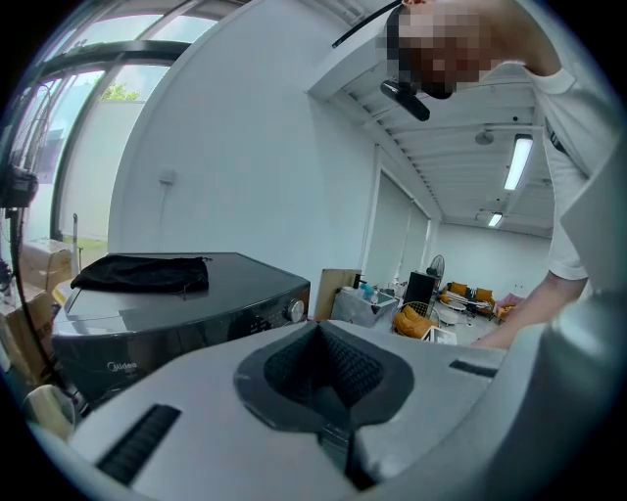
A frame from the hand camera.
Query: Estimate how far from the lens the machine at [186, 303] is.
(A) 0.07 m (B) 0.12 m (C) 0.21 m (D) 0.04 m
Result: C
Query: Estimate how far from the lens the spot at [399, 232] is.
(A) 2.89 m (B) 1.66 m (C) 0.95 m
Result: A
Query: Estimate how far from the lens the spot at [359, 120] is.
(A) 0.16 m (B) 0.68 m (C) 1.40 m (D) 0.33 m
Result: C
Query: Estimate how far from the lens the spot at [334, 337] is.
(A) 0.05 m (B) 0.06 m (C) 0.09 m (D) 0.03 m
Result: C
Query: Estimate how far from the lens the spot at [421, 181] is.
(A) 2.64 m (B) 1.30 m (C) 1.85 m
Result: A
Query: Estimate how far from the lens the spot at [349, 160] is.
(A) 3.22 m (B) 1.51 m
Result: B
